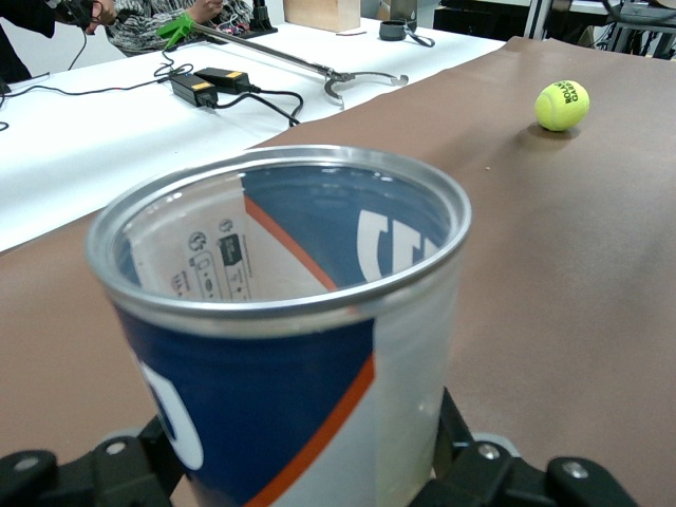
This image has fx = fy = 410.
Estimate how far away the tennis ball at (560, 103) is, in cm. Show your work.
Physical size ≈ 6.6 cm
Edges: (551, 84), (572, 126)
Size in pixels = √((572 - 551)² + (126 - 84)²) = 47 px
Distance from the camera = focal length · physical size / size in pixels = 410 · 6.6 / 47 = 57.6 cm
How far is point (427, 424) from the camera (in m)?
0.120
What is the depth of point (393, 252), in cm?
14.4
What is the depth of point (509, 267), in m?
0.376
